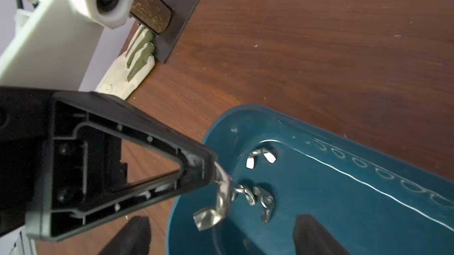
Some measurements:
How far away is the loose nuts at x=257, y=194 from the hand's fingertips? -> 14.9 cm
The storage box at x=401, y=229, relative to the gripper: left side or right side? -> Right
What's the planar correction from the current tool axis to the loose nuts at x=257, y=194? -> Right by 4.6 cm, down by 9.6 cm
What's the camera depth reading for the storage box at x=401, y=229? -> 16.3 cm
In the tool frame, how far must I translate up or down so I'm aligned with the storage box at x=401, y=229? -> Down by 6.3 cm
